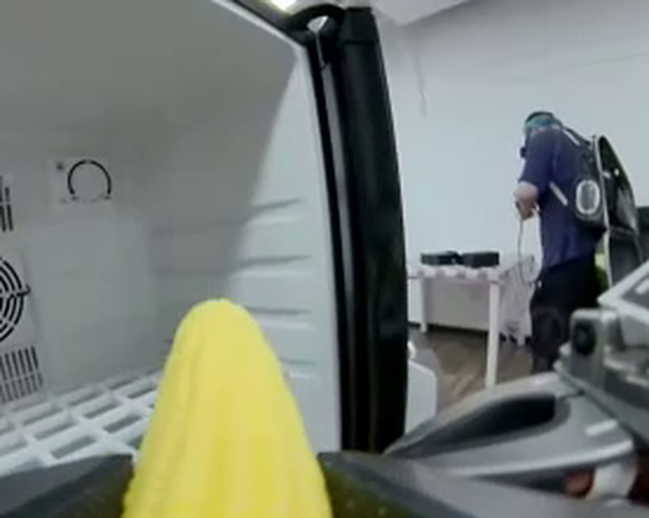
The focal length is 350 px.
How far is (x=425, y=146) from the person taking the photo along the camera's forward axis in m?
3.661

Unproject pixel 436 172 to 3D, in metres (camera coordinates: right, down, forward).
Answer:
(1.144, -0.862, 3.627)

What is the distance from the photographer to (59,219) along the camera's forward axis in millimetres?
258

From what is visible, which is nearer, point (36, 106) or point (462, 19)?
point (36, 106)

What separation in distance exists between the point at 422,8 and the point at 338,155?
3.767 m

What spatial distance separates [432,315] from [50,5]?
391.4 cm

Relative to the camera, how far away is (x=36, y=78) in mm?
172

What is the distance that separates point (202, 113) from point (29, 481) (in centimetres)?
28.4

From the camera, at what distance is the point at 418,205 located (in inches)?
148.20

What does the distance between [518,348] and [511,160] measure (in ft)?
5.333

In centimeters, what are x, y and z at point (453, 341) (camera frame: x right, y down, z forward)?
(124.4, 75.9, 339.8)

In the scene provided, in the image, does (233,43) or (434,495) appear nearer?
(434,495)

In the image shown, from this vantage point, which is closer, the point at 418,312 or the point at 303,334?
the point at 303,334

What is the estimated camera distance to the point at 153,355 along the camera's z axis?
1.125 feet

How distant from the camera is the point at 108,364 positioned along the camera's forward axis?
294 millimetres

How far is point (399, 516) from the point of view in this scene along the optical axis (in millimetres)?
76

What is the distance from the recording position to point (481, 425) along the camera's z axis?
0.593 ft

